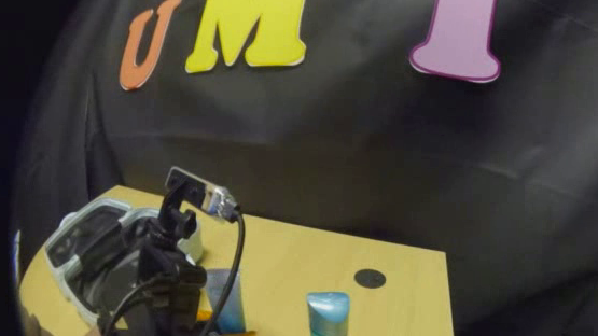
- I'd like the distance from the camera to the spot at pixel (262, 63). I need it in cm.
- 76.5 cm or so.
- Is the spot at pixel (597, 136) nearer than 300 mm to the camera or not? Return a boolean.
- False
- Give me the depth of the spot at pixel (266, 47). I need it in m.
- The depth is 0.753 m.
